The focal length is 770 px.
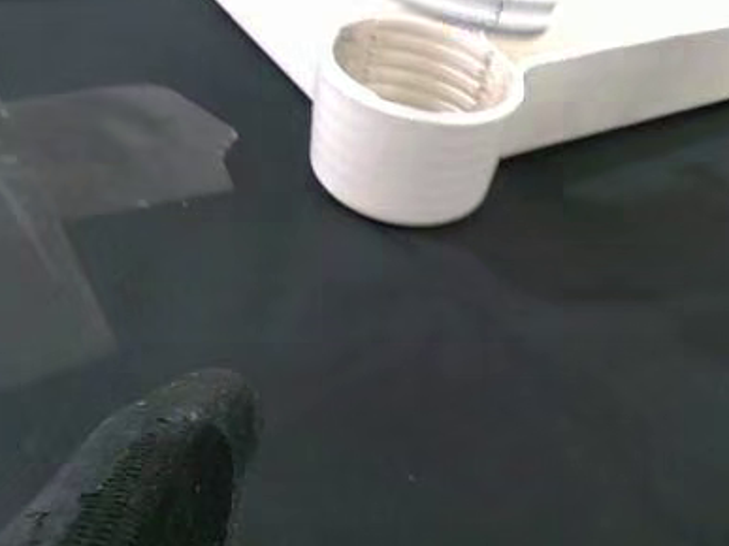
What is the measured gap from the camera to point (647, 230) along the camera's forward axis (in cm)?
26.8

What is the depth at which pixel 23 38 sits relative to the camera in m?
0.28

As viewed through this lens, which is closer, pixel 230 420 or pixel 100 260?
pixel 230 420

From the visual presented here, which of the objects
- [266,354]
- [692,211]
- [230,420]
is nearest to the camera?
[230,420]

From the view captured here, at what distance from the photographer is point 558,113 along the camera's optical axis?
10.55 inches

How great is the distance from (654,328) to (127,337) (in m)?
0.15

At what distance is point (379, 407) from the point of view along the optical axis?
7.58 inches

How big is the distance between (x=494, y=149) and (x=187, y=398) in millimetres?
163

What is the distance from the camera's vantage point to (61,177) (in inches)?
9.11

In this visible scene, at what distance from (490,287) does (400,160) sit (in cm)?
4.6

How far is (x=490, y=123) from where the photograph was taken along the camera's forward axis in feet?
0.72

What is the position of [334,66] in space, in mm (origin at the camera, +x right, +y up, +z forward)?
(-8, 57, 220)

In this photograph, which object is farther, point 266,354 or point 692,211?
point 692,211

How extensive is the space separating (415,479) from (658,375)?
0.278 ft

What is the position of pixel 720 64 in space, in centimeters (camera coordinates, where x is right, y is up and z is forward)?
(14.8, 8.7, 31.2)

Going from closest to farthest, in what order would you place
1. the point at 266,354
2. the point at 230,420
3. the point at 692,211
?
1. the point at 230,420
2. the point at 266,354
3. the point at 692,211

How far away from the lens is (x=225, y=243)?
222mm

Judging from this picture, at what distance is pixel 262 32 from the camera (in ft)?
0.96

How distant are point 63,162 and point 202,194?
0.132 feet

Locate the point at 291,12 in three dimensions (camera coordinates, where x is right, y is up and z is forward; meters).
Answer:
(-0.025, 0.090, 0.276)

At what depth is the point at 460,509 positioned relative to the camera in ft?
0.58

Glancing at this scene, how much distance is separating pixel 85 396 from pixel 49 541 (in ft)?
0.40
